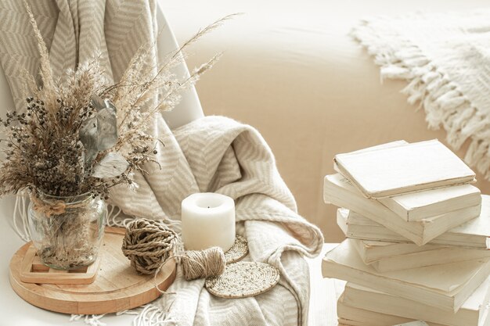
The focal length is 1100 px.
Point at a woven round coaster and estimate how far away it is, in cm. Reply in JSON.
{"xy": [243, 280], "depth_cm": 164.6}
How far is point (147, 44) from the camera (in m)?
1.80
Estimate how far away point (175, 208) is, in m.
1.85
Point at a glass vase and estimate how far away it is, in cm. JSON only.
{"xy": [66, 229], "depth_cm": 157.4}
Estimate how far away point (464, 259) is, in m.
1.61
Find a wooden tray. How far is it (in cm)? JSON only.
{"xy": [99, 291], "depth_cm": 157.8}
